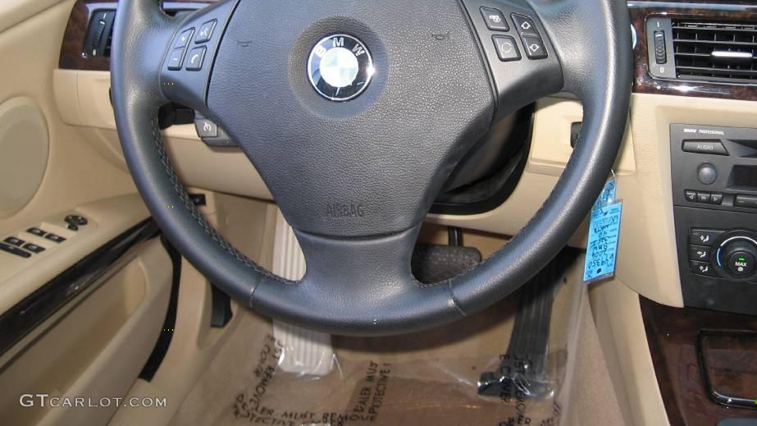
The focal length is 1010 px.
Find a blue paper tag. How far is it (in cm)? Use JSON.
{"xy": [603, 235], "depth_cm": 88.2}
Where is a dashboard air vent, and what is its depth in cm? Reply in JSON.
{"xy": [741, 51], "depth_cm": 88.4}
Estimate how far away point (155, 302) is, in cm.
117.6
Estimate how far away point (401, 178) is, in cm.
76.8
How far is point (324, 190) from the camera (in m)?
0.77
